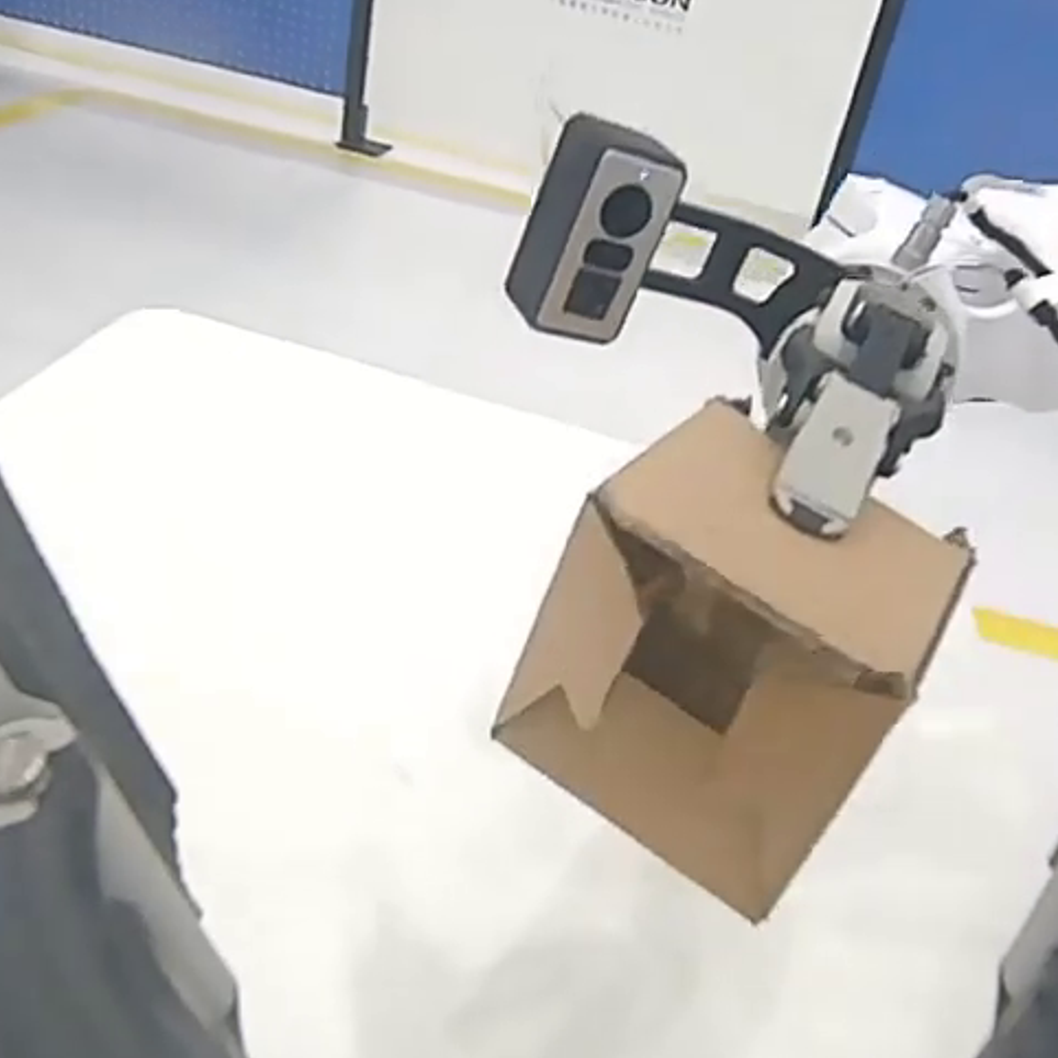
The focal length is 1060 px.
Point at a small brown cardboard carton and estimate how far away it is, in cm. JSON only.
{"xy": [628, 705], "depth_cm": 26.8}
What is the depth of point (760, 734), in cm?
25.1
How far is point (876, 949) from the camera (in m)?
0.432
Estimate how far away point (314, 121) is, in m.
3.237
